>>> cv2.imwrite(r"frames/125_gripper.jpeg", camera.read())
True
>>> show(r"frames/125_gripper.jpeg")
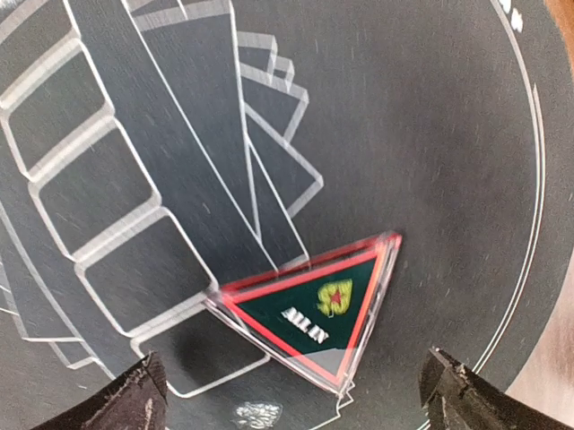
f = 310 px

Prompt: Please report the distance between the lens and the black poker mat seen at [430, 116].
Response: about 4.0 inches

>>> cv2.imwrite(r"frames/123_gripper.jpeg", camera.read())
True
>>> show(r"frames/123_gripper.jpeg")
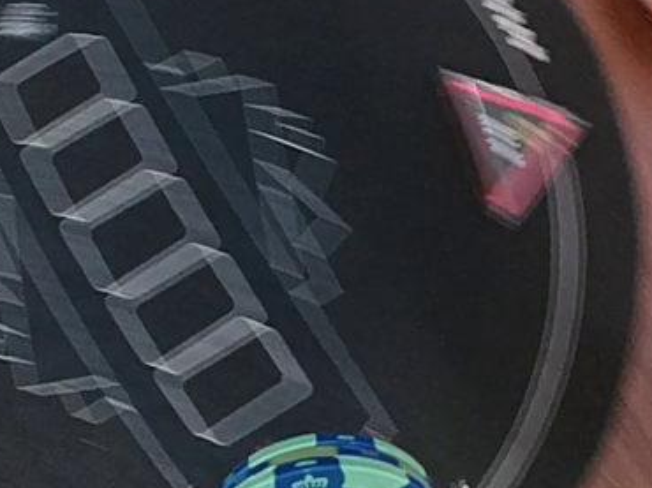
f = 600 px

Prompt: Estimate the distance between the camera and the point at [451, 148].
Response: about 10.3 inches

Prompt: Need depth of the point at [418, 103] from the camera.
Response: about 10.2 inches

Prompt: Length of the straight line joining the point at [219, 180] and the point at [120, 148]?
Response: about 1.7 inches

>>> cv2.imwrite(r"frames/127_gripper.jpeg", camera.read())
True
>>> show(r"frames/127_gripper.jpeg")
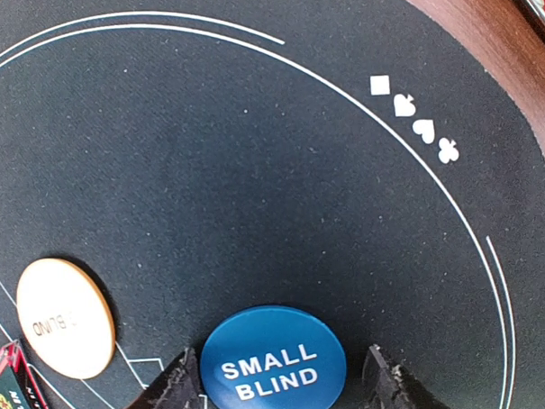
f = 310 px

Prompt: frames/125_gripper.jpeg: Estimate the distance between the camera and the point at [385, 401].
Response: about 4.8 inches

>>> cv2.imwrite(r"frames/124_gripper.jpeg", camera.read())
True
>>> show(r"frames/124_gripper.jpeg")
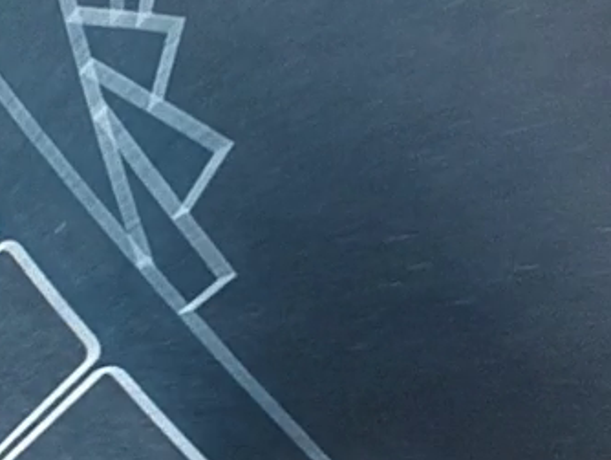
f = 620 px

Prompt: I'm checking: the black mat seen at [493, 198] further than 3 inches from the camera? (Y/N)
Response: Y

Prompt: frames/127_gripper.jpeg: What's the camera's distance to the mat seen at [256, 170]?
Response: about 3.6 inches

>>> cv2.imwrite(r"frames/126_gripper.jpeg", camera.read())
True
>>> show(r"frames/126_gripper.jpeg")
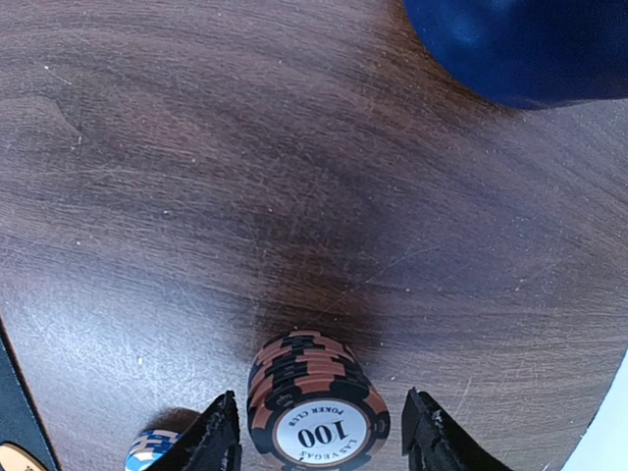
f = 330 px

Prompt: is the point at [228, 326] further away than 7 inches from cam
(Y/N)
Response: N

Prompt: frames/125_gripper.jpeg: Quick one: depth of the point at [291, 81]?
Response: about 3.7 inches

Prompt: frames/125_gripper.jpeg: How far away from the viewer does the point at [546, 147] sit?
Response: about 4.5 inches

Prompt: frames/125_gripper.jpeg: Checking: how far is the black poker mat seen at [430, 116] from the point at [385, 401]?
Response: about 5.0 inches

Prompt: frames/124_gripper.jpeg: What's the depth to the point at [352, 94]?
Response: about 4.9 inches

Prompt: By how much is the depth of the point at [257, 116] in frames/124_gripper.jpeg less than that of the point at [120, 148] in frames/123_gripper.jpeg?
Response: 4.2 inches

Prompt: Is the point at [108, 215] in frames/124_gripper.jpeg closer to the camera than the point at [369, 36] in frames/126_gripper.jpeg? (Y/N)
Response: N

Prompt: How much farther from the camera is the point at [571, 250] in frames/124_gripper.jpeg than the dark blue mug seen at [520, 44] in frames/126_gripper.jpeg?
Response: 2.6 inches

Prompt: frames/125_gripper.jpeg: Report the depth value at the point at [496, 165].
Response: about 4.3 inches

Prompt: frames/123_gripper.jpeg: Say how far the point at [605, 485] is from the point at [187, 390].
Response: about 8.5 inches

